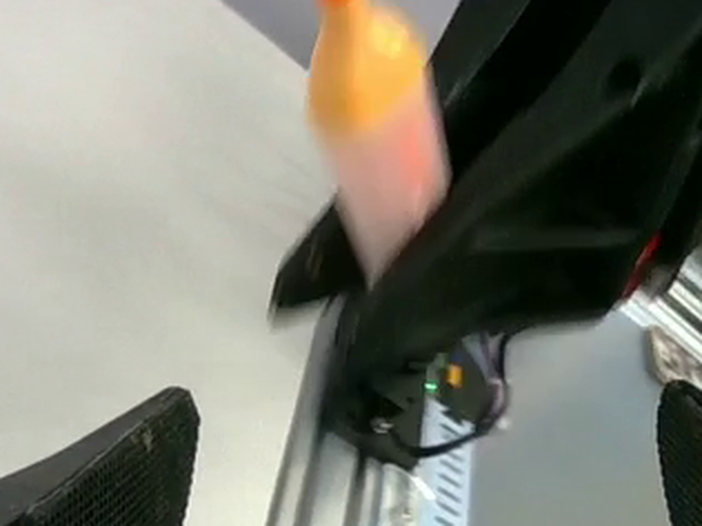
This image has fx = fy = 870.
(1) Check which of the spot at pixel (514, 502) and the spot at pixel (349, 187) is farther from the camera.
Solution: spot at pixel (514, 502)
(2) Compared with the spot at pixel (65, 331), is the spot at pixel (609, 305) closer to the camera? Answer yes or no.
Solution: yes
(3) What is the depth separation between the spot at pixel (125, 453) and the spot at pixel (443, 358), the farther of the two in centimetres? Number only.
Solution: 49.6
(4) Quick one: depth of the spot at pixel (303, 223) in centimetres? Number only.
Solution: 60.2
